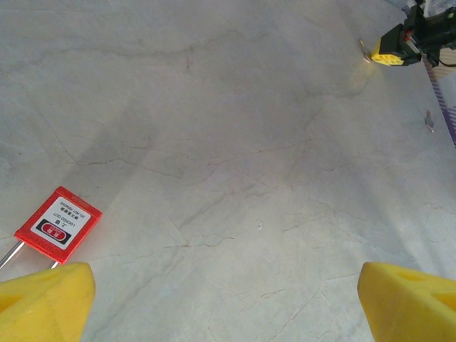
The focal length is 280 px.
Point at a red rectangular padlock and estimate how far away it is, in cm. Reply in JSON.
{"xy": [59, 224], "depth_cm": 20.2}
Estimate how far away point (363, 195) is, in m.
0.417
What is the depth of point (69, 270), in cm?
8.2
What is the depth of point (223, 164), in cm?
31.2
